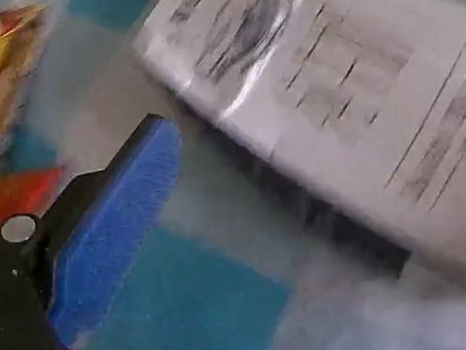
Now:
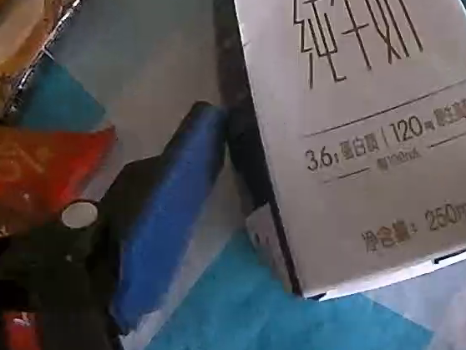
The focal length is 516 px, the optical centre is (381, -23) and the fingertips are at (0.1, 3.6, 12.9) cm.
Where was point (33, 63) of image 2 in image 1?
[7, 127]
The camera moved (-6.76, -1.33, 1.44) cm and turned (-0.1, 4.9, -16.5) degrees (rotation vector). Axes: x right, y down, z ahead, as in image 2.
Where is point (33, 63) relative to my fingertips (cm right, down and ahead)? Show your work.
Same point in image 1: (7, 127)
Lens distortion: too large to triangulate
Depth by eye ≈ 13.4 cm
Right of the camera ≈ -11.0 cm
Down from the camera ≈ 2.7 cm
Offset = (right, down, depth) - fingertips = (-11.0, 2.7, 13.4) - (0.1, 3.6, 12.9) = (-11.1, -0.9, 0.5) cm
Would closing now pinch that exact spot? no
